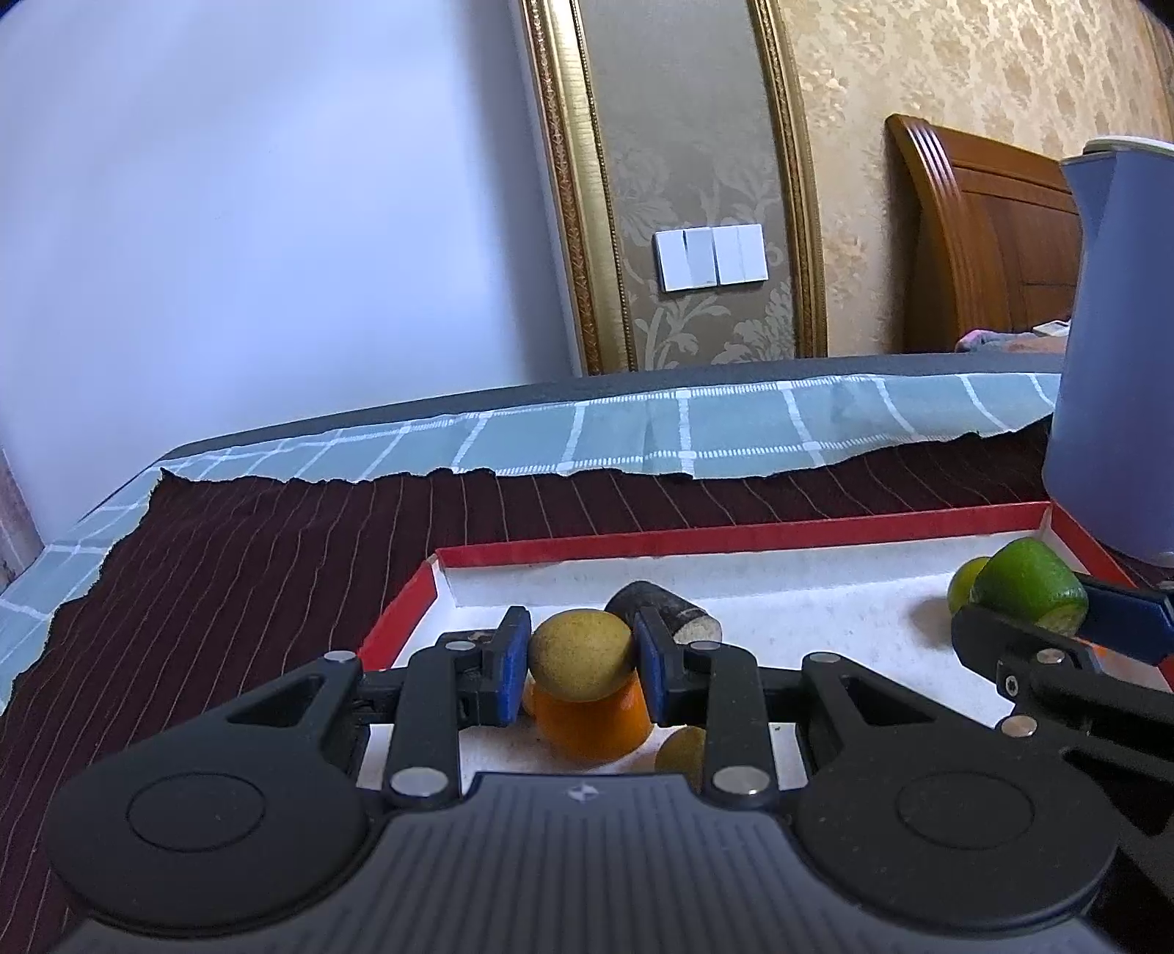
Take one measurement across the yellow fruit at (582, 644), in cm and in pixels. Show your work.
Physical span ≈ 2.4 cm
Edges: (582, 609), (582, 701)
Span in pixels = 701 - 609 = 92 px
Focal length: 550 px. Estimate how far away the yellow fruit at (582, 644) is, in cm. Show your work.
Depth = focal length · physical span / span in pixels = 550 · 2.4 / 92 = 14.3 cm
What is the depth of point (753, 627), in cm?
22.4
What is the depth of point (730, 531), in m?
0.236
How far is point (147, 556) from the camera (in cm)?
36.8
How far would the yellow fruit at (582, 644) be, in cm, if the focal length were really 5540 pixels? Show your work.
Depth = focal length · physical span / span in pixels = 5540 · 2.4 / 92 = 144.5 cm
